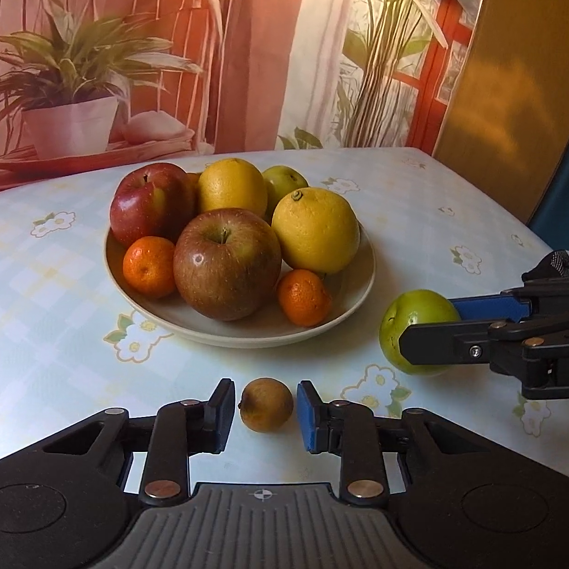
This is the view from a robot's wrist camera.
Prompt: How much is the width of the small brown fruit, in centimeters? Round it. Leave out the unit.
Response: 3

Prompt: The small brown fruit is how far from the camera, in centimeters? Round it. Leave out the unit.
Response: 15

